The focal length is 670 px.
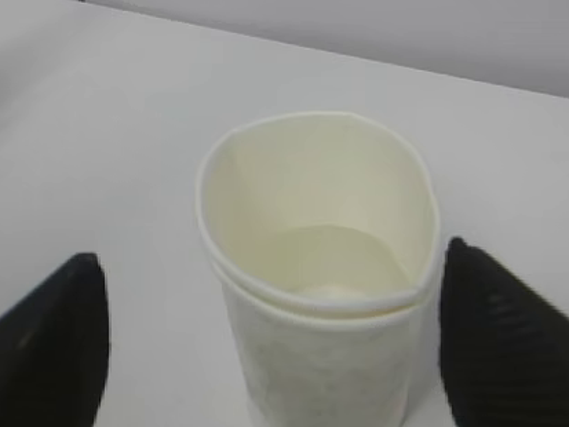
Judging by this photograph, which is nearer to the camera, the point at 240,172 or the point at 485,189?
the point at 240,172

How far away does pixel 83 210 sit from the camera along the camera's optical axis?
0.323 meters

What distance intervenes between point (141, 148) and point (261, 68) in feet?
0.316

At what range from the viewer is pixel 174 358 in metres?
0.258

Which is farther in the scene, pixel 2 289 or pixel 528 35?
pixel 528 35

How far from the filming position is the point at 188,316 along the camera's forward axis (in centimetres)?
27.2

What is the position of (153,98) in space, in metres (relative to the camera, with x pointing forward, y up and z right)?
(0.390, 0.067, -0.077)

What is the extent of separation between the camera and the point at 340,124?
202 millimetres

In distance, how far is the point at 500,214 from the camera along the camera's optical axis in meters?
0.299

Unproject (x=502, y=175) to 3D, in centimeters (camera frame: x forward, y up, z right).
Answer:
(31.7, 1.8, 10.2)

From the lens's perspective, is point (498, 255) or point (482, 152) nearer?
point (498, 255)

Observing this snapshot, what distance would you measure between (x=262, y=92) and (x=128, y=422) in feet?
0.676

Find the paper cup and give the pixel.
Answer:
[321,289]

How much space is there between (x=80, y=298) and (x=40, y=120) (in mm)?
302

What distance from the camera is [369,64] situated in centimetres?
39.9

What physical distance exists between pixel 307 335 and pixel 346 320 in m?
0.010

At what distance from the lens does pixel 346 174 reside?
0.214 meters

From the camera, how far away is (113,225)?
1.031ft
